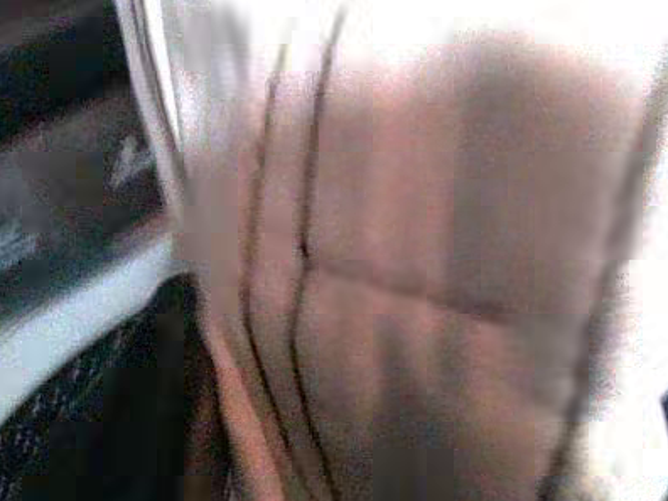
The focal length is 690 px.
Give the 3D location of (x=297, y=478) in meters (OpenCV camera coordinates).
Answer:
(-0.004, 0.026, 0.078)

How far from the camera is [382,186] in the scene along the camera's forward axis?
0.206 ft

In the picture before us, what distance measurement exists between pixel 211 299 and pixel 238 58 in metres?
0.027

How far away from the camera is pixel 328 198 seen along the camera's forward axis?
0.212 feet

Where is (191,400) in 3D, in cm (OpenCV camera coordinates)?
(-1.4, 1.5, 7.0)

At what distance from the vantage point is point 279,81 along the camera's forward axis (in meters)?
0.066

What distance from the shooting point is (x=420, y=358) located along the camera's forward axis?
63 millimetres

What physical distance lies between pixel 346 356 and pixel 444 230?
0.016m

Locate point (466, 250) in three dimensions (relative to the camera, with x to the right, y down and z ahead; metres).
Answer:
(0.012, 0.000, 0.062)

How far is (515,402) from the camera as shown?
0.210 ft

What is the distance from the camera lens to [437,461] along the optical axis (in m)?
0.067

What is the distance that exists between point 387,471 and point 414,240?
0.084 ft

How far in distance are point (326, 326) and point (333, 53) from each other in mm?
27

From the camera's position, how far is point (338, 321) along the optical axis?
68 millimetres

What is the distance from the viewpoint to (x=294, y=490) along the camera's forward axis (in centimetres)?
7.9

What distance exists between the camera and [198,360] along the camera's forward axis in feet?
0.238
